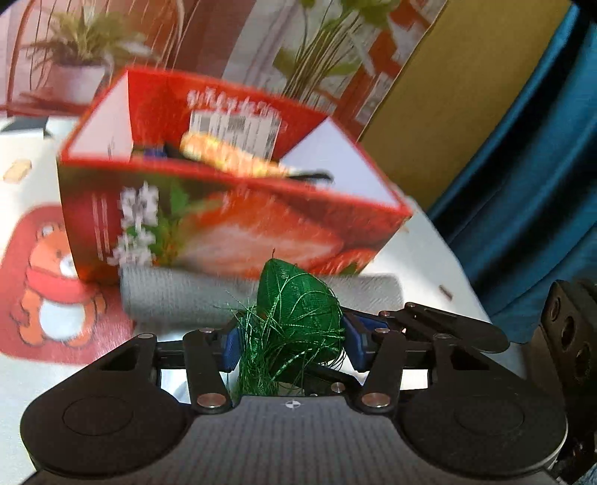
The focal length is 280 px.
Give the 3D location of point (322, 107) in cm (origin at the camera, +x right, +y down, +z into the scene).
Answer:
(7.2, -36.1, 61.9)

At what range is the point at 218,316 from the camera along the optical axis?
201mm

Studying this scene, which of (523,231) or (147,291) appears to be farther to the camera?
(523,231)

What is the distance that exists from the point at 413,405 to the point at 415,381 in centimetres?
26.7

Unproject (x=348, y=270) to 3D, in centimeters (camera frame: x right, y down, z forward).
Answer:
(6.1, 2.1, 30.5)

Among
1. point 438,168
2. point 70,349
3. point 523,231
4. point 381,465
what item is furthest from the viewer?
point 438,168

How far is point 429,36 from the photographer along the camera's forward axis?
0.477 m

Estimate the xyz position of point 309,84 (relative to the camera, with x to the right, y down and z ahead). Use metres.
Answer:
(0.037, -0.398, 0.570)

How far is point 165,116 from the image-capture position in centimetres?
32.0

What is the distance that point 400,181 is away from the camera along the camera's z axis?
79.9 cm

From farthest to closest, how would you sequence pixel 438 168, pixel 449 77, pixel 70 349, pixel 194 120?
pixel 438 168 > pixel 449 77 > pixel 194 120 > pixel 70 349

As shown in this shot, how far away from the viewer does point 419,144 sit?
0.708 metres

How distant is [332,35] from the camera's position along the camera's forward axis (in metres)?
0.481

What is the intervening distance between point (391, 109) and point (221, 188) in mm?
654

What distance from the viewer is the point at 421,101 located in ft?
2.007

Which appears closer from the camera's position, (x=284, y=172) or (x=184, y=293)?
(x=184, y=293)

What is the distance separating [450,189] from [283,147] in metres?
0.515

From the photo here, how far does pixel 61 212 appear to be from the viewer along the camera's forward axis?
0.722ft

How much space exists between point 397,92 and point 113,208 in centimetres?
71.0

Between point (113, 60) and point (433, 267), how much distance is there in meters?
0.759

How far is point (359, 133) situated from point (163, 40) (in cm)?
54.8

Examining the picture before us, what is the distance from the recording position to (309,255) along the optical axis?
0.252 meters

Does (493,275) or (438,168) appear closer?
(493,275)
